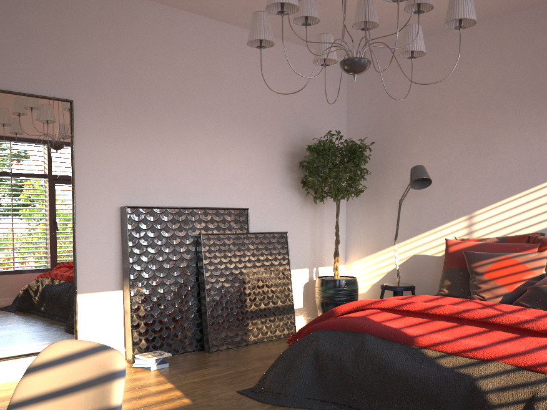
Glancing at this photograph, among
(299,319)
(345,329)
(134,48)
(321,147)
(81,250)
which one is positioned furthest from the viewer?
(299,319)

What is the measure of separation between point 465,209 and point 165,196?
275 centimetres

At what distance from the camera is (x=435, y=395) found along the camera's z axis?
270cm

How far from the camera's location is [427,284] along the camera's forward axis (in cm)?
544

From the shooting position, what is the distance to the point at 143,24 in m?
4.59

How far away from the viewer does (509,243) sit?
4422 mm

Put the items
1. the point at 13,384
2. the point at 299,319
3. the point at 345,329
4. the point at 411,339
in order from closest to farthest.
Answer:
the point at 411,339 → the point at 345,329 → the point at 13,384 → the point at 299,319

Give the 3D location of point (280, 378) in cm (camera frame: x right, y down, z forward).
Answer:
(4, 108, 339)

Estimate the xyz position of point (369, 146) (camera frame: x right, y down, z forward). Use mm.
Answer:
(1034, -622, 6021)

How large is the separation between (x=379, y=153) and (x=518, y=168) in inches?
59.1

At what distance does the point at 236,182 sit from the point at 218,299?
113cm

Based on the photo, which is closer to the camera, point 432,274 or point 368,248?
point 432,274

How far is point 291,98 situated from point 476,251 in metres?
2.40

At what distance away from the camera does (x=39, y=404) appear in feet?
3.89

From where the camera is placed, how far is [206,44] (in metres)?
5.01

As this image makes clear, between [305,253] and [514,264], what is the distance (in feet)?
7.34

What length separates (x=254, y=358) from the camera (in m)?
4.43

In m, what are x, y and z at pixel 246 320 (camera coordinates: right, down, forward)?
(-0.24, 1.04, 4.91)

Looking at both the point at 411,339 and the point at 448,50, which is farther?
the point at 448,50

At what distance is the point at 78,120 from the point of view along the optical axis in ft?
13.8

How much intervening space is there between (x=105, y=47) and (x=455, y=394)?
3506mm

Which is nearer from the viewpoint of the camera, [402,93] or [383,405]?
[383,405]

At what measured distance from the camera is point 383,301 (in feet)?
11.1
